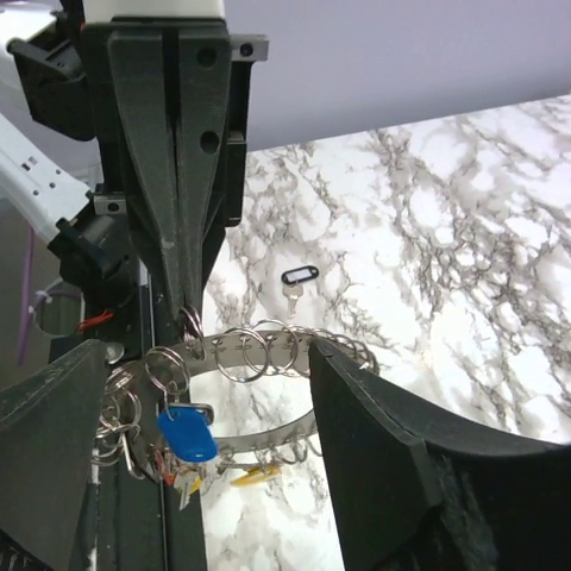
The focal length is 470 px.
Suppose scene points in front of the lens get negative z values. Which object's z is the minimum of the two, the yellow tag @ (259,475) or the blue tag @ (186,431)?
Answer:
the yellow tag
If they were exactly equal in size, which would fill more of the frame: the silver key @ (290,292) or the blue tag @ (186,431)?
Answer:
the blue tag
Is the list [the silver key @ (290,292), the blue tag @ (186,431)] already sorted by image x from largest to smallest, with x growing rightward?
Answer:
yes
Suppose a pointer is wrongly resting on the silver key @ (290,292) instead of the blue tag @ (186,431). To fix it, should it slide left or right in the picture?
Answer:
left
